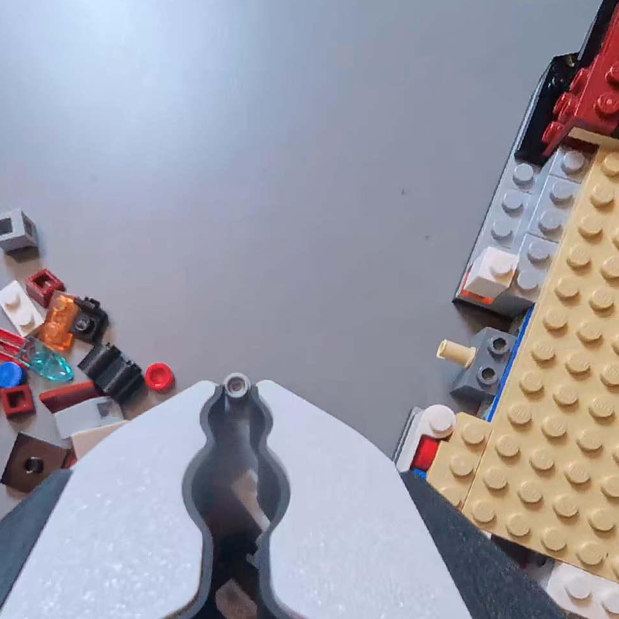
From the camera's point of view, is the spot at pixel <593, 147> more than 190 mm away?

no

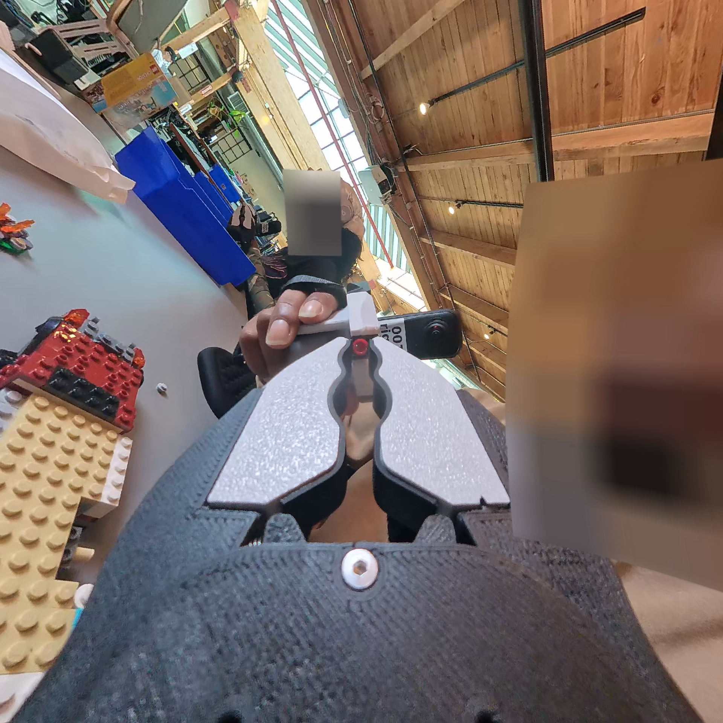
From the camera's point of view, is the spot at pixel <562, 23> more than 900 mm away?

yes

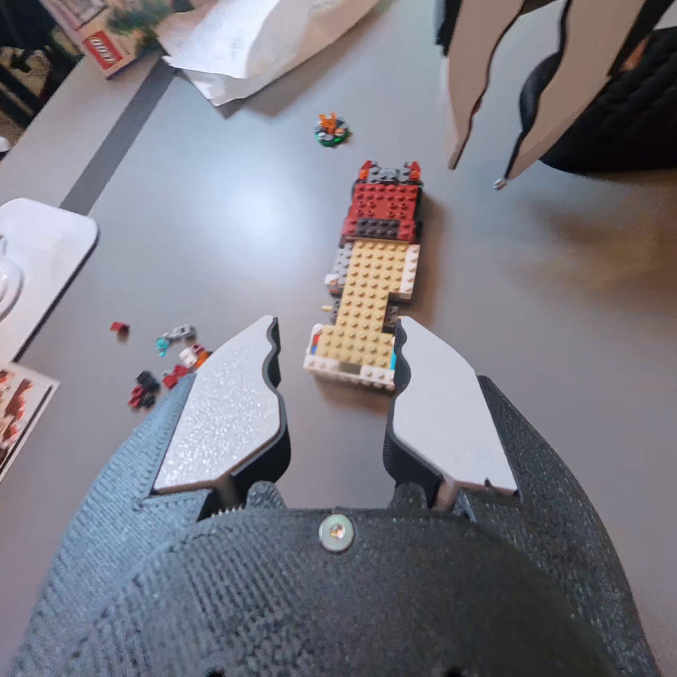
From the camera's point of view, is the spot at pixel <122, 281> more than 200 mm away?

yes

